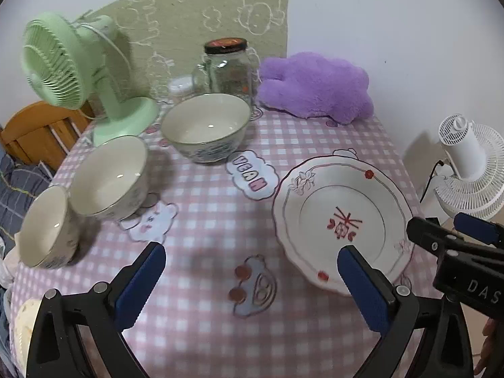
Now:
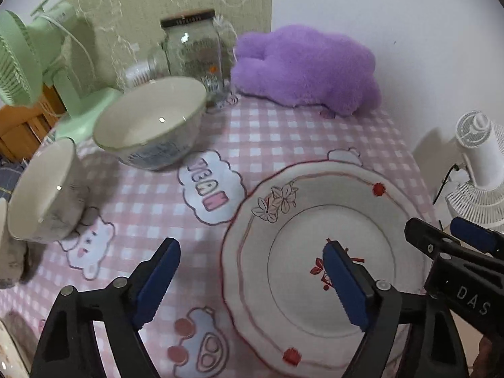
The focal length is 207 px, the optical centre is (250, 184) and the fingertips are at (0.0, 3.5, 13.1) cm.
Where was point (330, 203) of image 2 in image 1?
[337, 184]
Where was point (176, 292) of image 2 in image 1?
[234, 247]
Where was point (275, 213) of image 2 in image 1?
[302, 189]
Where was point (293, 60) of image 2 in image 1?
[306, 82]
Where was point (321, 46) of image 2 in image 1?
[327, 72]
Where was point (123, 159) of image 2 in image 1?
[191, 153]
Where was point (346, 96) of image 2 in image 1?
[346, 110]
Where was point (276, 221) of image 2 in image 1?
[303, 194]
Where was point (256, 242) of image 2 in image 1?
[291, 207]
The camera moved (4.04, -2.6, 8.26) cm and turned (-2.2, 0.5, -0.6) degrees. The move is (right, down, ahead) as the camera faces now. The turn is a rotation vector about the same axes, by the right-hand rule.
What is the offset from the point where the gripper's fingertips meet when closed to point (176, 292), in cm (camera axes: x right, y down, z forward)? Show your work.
In image 1: (234, 247)
Lens distortion: too large to triangulate
Depth by eye ≈ 14.4 cm
Right of the camera ≈ -6.0 cm
Down from the camera ≈ 8.7 cm
Offset = (right, down, depth) - fingertips = (-6.0, 8.7, 14.4) - (0.0, 3.5, 13.1) = (-6.0, 5.2, 1.3) cm
If I closed now, would that point be between the fingertips? no
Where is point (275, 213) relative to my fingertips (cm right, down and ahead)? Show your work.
In image 1: (302, 189)
Lens distortion: small
With the camera's turn undone = (302, 189) rotated by (2.2, -0.5, 0.6) degrees = (300, 182)
Shift in y = 182 - 213 = -31 px
Pixels from centre = 182 - 184 = -2 px
Depth = (focal length * move down - pixels from centre * move ahead) / shift = (207 * (-2.6) - (-2) * 8.26) / (-31) = (-538.2 - (-16.52)) / (-31) = -521.68 / (-31) = 16.8 cm
Right of the camera = (x - centre x) * depth / focal length = (275 - 250) * 16.8 / 207 = 2.0 cm
Down from the camera = (y - centre y) * depth / focal length = (213 - 184) * 16.8 / 207 = 2.4 cm
Offset = (right, down, depth) - fingertips = (2.0, 2.4, 16.8) - (0.0, 3.5, 13.1) = (2.0, -1.1, 3.7) cm
If I closed now, would that point be between the fingertips? no
